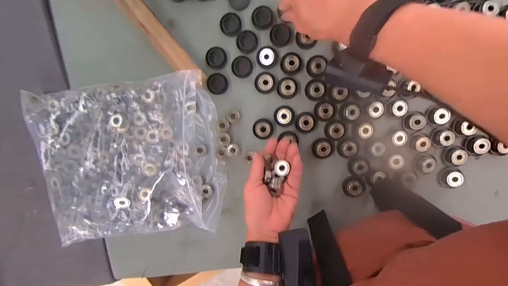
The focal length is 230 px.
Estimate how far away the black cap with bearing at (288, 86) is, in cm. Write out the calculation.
Edge pixels: (287, 77), (287, 99)
Actual size ≈ 3.2 cm
Size in pixels = 99 - 77 = 22 px
Depth = focal length × actual size / size in pixels = 230 × 3.2 / 22 = 33.5 cm
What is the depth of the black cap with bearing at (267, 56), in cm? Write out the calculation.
Edge pixels: (267, 46), (267, 68)
Actual size ≈ 3.3 cm
Size in pixels = 68 - 46 = 22 px
Depth = focal length × actual size / size in pixels = 230 × 3.3 / 22 = 34.5 cm
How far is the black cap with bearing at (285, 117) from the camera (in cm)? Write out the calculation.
Edge pixels: (284, 105), (284, 126)
Actual size ≈ 3.2 cm
Size in pixels = 126 - 105 = 21 px
Depth = focal length × actual size / size in pixels = 230 × 3.2 / 21 = 35.0 cm
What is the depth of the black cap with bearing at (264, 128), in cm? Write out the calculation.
Edge pixels: (252, 129), (273, 128)
Actual size ≈ 3.3 cm
Size in pixels = √((273 - 252)² + (129 - 128)²) = 21 px
Depth = focal length × actual size / size in pixels = 230 × 3.3 / 21 = 36.1 cm
